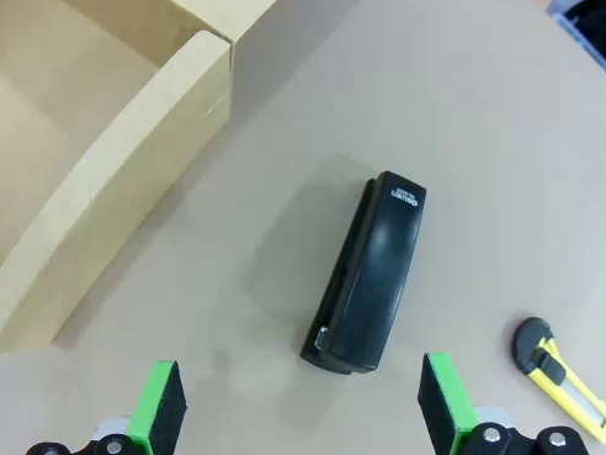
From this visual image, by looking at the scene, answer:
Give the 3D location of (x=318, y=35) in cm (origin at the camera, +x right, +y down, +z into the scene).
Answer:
(1.1, -13.6, 29.6)

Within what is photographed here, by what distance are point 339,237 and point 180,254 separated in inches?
3.80

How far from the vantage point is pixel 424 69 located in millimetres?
305

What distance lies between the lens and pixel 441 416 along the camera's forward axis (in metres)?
0.11

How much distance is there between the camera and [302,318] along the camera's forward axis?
10.29 inches

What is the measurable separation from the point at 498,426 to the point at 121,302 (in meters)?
0.22

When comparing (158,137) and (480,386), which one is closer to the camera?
(158,137)

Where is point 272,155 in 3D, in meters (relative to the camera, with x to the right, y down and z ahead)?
(-0.019, -0.045, 0.275)

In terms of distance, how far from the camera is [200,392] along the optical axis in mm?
244

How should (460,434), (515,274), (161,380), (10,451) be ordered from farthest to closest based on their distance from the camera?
(515,274) → (10,451) → (161,380) → (460,434)

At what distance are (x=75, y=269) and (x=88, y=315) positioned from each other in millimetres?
50

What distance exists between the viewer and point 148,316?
0.809 feet

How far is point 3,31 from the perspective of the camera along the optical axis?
0.26m

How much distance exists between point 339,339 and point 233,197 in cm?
10.7

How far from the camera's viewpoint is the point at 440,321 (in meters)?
0.28

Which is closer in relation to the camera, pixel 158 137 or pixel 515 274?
pixel 158 137

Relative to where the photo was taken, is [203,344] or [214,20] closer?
[214,20]

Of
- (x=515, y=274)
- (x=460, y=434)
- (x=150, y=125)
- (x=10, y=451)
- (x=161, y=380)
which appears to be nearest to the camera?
(x=460, y=434)

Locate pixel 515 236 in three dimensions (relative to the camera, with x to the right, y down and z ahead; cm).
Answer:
(15.2, 0.5, 29.5)

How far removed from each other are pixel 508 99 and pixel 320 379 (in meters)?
0.25

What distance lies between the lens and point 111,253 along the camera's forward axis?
23.8 centimetres

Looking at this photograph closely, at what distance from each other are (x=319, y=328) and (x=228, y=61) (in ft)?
0.50

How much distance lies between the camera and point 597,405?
0.28 meters
